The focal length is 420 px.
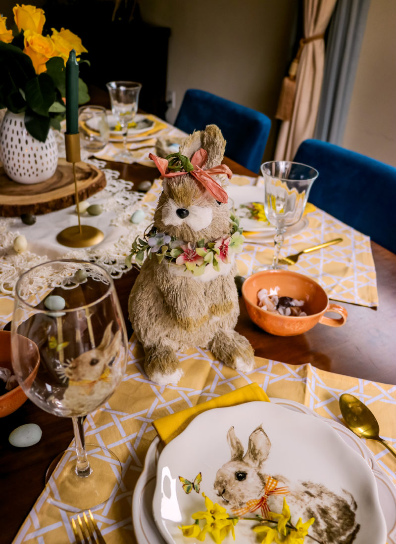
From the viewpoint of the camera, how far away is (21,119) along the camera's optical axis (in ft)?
3.23

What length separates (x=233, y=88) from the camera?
117 inches

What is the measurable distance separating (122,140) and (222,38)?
1.98 meters

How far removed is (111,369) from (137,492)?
139 mm

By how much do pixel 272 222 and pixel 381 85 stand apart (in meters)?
1.56

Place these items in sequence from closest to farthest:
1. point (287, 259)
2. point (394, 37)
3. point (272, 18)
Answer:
point (287, 259) → point (394, 37) → point (272, 18)

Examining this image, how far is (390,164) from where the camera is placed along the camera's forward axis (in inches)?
80.5

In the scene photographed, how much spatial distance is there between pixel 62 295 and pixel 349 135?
2.12 metres

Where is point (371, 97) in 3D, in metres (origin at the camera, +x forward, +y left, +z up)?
(2.06, -0.85, 0.86)

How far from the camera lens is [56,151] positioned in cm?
110

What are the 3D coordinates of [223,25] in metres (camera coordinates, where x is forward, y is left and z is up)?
(2.92, -0.18, 1.72)

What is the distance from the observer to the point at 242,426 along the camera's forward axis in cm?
50

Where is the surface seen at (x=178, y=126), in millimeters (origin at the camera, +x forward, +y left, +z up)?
(1918, 90, 668)

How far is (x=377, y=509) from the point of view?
1.35 ft

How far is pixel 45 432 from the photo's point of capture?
514 mm

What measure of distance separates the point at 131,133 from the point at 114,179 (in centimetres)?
33

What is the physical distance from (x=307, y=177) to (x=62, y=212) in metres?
0.59

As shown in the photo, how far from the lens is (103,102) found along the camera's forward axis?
6.08ft

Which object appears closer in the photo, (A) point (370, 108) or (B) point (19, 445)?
(B) point (19, 445)

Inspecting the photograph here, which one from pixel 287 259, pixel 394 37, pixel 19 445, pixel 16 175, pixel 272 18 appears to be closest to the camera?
pixel 19 445

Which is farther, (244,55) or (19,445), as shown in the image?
(244,55)

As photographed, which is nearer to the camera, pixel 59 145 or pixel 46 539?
pixel 46 539

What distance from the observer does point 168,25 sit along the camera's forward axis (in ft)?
11.8
